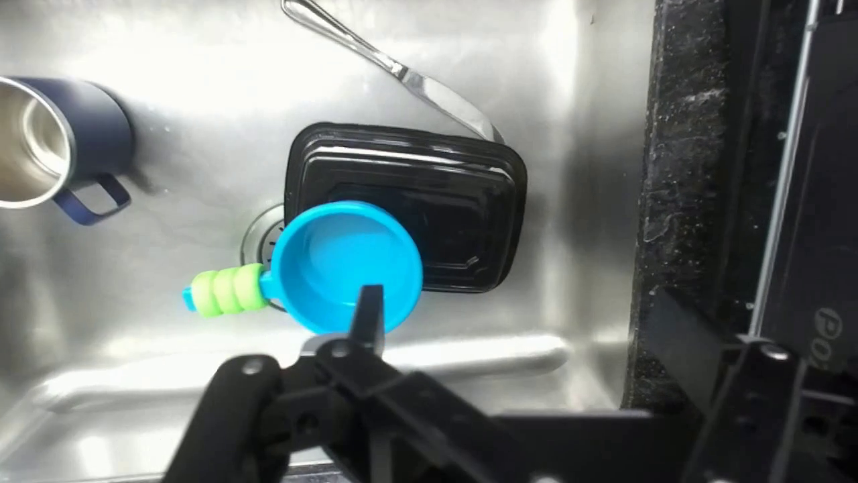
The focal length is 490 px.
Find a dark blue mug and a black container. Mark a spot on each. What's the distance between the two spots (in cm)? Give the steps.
Dark blue mug: at (101, 135), depth ~ 37.8 cm
Black container: at (462, 208), depth ~ 42.8 cm
Offset in the image plane ~ 28.6 cm
Depth offset = 42.8 - 37.8 = 5.0 cm
Total distance = sqrt(offset in the image plane**2 + depth offset**2) = sqrt(28.6**2 + 5.0**2) = 29.0 cm
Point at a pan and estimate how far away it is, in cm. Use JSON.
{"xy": [335, 249], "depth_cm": 40.9}
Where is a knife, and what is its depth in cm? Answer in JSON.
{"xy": [436, 94], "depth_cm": 43.6}
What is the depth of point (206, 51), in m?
0.413
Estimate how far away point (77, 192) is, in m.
0.390
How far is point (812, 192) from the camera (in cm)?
24.9
